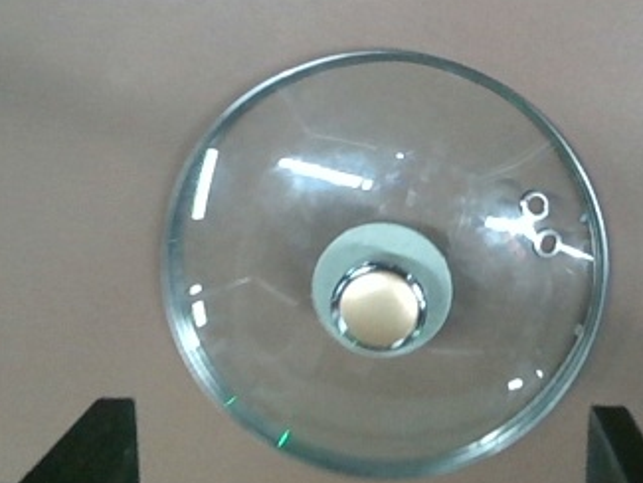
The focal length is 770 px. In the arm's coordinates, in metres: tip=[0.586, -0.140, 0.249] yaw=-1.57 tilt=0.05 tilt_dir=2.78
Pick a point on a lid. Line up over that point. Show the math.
Lid: at (386, 252)
Spot straight below the gripper: (401, 208)
Offset right in the picture ≈ -0.007 m
Offset up in the picture ≈ -0.013 m
Picture right, in the arm's axes = (cos(yaw), sin(yaw)) = (cos(-1.57), sin(-1.57)) = (0.001, -1.000)
Picture up, in the arm's axes = (-sin(yaw), cos(yaw)) = (1.000, 0.001)
Move = offset right × picture right + offset up × picture up = -0.007 × (0.001, -1.000) + (-0.013) × (1.000, 0.001) = (-0.013, 0.007) m
Goal = tip + move = (0.586, -0.140) + (-0.013, 0.007) = (0.573, -0.133) m
Length of the move = √((-0.013)² + 0.007²) = 0.015 m
Lined up before the move (within 0.02 m)? 0.015 < 0.02, so yes
